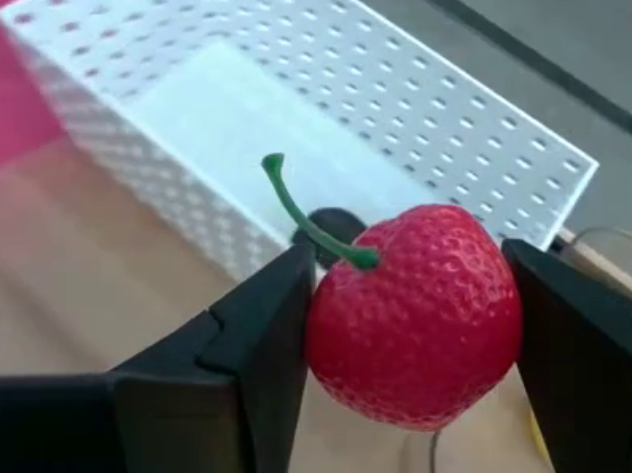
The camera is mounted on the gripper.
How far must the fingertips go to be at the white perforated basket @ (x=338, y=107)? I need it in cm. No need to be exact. 28 centimeters.
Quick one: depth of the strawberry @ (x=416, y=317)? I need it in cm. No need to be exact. 8 centimeters.
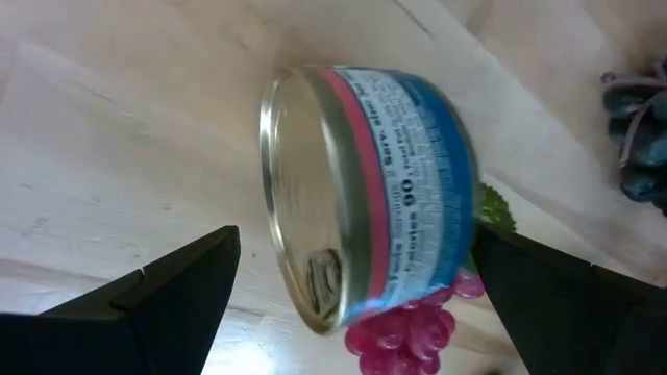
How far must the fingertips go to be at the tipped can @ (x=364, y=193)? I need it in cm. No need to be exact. 4 centimeters.
